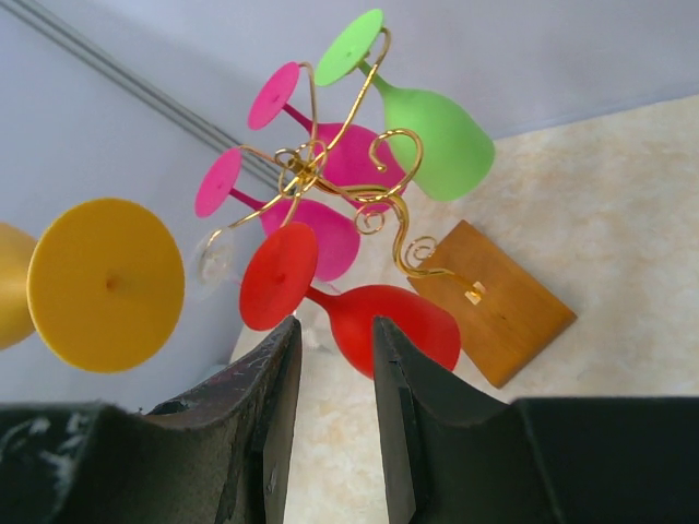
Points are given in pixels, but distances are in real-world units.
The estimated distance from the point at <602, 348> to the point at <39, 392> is 86.6 cm.
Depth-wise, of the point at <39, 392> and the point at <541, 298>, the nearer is the point at <541, 298>.
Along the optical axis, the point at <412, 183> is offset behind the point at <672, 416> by 71.8 cm.
